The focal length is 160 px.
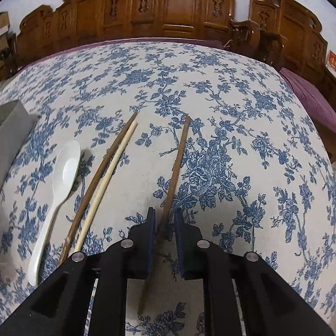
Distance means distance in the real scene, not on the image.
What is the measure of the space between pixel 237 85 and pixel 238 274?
0.29m

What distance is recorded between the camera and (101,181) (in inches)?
5.56

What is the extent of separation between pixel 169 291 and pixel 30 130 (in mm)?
284

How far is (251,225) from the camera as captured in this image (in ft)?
0.40

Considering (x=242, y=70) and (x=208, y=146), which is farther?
(x=242, y=70)

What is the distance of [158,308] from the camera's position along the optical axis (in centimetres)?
8.7

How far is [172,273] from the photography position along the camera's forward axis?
0.338ft

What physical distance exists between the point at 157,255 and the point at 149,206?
0.04 metres

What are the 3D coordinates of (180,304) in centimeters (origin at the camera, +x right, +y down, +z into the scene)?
(1.0, 10.5, 8.9)

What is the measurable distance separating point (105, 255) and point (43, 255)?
102 millimetres

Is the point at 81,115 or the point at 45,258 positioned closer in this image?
the point at 45,258

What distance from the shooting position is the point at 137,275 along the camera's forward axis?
0.06 meters

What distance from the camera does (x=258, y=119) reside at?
0.652 ft

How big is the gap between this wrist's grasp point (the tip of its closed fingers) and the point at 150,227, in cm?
3.5

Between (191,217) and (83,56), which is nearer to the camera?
(191,217)

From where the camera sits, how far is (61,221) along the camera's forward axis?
11.8 cm

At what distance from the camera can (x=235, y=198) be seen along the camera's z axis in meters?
0.14

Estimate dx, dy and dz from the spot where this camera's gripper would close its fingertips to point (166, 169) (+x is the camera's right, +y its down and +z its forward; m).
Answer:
(0.000, -0.040, 0.023)

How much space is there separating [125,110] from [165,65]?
0.17m

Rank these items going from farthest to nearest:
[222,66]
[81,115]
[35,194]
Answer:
1. [222,66]
2. [81,115]
3. [35,194]

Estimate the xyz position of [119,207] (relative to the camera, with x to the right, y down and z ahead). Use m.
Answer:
(-0.042, 0.034, 0.130)

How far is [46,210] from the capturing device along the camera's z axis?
4.81 inches

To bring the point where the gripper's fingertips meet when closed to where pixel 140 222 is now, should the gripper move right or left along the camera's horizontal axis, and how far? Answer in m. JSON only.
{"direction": "left", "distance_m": 0.022}

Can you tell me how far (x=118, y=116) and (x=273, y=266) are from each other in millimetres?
240

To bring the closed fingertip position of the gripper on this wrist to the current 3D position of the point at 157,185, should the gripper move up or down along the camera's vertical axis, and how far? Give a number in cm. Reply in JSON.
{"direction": "up", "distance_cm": 2.6}

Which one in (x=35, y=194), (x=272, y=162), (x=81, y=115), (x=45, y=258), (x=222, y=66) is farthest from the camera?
(x=222, y=66)

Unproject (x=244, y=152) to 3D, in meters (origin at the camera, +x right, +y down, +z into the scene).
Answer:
(0.086, -0.018, 0.165)
